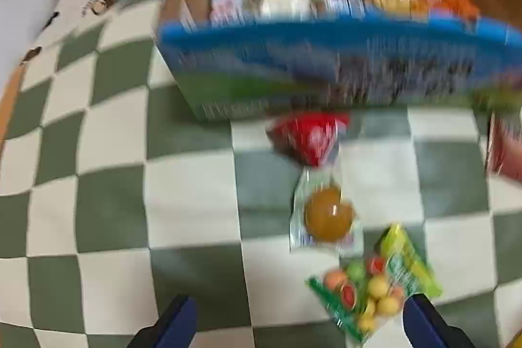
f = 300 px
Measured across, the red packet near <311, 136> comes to 2.2 inches.
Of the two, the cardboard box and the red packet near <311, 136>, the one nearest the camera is the cardboard box.
